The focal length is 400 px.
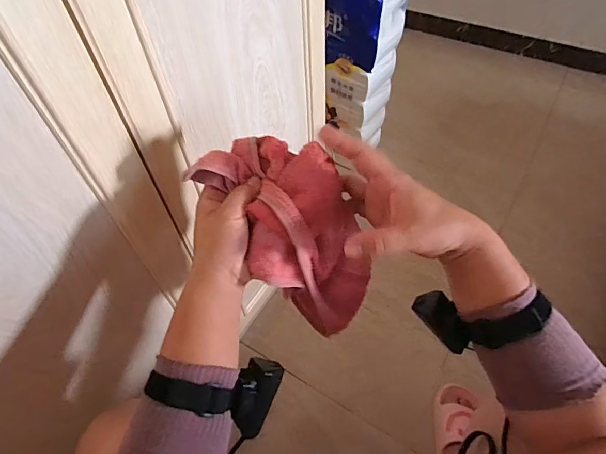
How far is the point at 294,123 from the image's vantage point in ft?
2.309

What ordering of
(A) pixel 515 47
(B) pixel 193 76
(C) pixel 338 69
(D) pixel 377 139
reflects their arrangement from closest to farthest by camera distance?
(B) pixel 193 76 → (C) pixel 338 69 → (D) pixel 377 139 → (A) pixel 515 47

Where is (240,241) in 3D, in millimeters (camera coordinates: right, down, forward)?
(-59, 13, 376)

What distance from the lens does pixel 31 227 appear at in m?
0.366

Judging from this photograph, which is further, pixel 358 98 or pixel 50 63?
pixel 358 98

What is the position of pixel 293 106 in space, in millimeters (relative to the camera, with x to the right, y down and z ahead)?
(-17, -206, 679)

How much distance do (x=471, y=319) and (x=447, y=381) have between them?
20.90 inches

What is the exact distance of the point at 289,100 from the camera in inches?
26.00

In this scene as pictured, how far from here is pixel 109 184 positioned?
0.413m

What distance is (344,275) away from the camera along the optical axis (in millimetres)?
424

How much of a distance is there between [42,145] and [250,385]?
0.282 m

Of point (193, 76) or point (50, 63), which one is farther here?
point (193, 76)

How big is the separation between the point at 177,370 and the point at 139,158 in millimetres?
233

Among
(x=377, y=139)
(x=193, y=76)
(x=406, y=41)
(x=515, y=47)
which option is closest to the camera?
(x=193, y=76)

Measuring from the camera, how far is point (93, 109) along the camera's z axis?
0.366 m

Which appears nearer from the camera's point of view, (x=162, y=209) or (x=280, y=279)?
(x=280, y=279)

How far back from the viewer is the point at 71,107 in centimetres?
34.6

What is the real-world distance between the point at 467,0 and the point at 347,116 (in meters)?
0.917

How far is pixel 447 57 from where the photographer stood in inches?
67.50

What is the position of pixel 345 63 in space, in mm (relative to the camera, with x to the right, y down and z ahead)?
(108, -411, 1001)

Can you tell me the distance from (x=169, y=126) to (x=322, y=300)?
25.8 centimetres

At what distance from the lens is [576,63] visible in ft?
4.907

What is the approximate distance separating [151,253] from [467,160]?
1058mm
